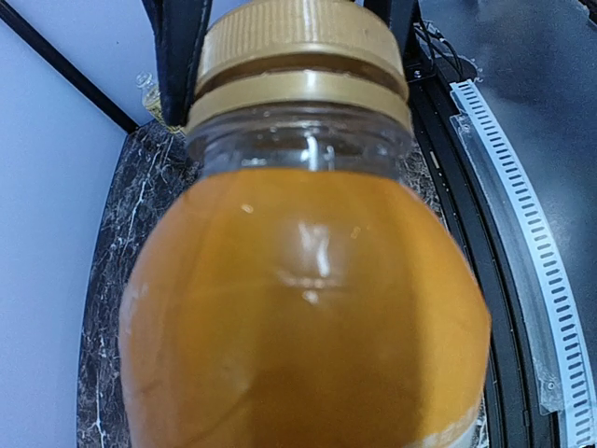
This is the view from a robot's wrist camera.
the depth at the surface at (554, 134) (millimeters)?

329

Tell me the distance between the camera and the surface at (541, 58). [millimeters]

382

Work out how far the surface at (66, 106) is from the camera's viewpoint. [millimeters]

670

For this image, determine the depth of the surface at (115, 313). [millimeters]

536

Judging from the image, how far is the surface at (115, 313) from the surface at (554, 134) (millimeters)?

792

